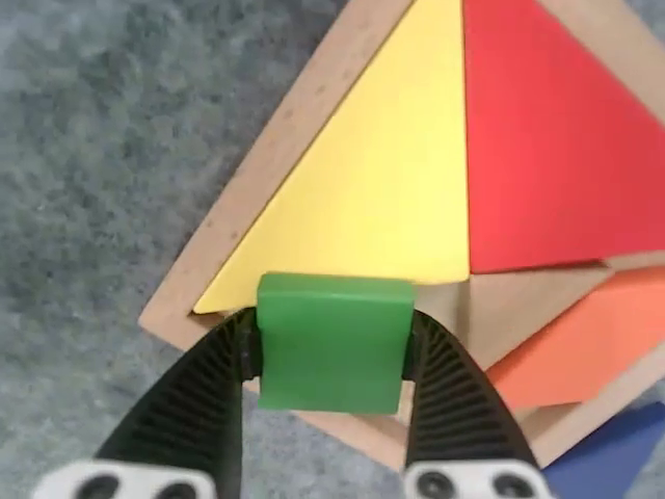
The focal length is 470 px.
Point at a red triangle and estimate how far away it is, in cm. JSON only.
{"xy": [541, 135], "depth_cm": 9.9}
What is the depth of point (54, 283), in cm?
12.3
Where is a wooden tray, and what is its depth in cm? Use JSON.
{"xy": [231, 231], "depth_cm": 10.8}
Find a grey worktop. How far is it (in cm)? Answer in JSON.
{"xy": [83, 125], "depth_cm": 10.6}
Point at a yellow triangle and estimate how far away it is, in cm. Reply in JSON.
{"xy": [363, 187], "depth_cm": 10.3}
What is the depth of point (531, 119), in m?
0.097
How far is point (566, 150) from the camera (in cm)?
10.0
